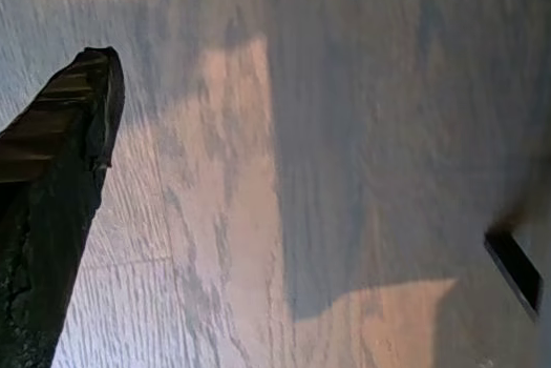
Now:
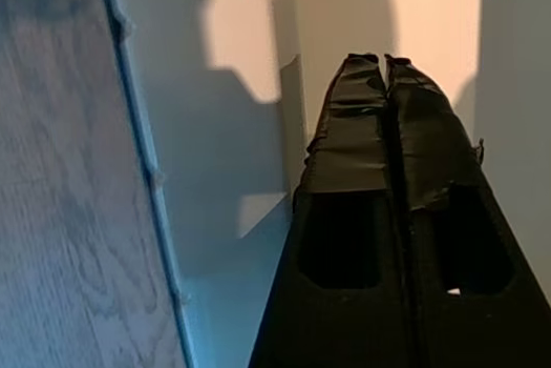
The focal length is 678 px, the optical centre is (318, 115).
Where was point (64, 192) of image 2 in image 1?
[189, 274]
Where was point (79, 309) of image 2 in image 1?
out of view
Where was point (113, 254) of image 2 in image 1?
[236, 346]
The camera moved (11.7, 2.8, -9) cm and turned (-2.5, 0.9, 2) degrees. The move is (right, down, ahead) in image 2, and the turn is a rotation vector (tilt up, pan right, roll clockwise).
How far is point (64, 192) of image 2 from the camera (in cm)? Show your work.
In image 1: (189, 274)
Lens distortion: small
With the camera's turn undone = (189, 274) rotated by (2.5, -0.9, -2) degrees = (184, 248)
Disparity in x = 184 - 64 = 120 px
Pixels from centre = 184 - 318 = -134 px
Depth = (focal length * move right - pixels from centre * move ahead) / disparity = (678 * 11.7 - (-134) * (-9)) / 120 = (7932.6 - 1206) / 120 = 6726.6 / 120 = 56.1 cm
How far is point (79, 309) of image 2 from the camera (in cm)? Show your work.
In image 1: out of view, so can't triangulate
Estimated depth ~ 61.1 cm
